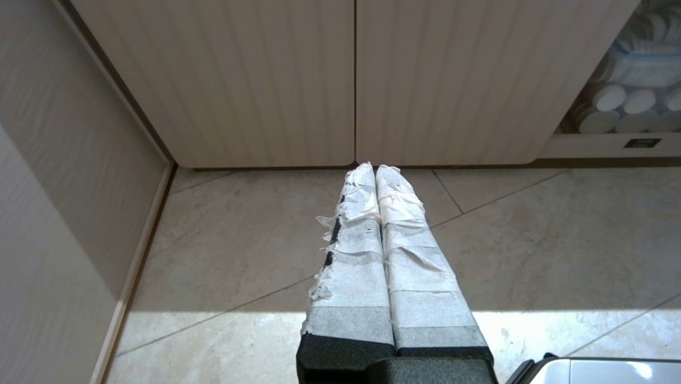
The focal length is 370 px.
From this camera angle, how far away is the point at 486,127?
750 mm

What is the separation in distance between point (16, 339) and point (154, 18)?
49.8 cm

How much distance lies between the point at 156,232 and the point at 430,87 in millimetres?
672

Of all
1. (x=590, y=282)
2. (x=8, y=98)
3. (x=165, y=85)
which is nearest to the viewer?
(x=8, y=98)

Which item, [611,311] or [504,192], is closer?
[611,311]

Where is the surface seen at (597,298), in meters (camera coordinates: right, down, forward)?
(0.516, 0.213, 0.715)

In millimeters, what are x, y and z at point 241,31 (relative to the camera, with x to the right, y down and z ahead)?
(-153, -248, 573)

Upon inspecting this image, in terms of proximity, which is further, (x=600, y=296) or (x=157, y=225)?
(x=157, y=225)

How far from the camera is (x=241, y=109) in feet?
2.337

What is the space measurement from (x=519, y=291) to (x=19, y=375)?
84.6 centimetres

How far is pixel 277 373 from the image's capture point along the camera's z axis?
0.655m

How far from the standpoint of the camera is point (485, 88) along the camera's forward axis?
66.3cm

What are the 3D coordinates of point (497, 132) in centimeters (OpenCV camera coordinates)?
(32.9, -12.5, 76.3)

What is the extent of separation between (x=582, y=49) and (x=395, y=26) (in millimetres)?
312

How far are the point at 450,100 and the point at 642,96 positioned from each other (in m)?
0.434

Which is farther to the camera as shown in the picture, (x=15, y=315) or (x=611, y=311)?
(x=611, y=311)

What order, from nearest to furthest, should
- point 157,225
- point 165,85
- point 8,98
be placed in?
point 8,98 < point 165,85 < point 157,225

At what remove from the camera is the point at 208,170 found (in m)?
0.937

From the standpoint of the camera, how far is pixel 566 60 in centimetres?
61.1

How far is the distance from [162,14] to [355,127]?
38.2 centimetres

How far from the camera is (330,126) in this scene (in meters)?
0.748

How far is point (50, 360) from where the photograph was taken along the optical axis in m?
0.556

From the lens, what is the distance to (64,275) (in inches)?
22.90
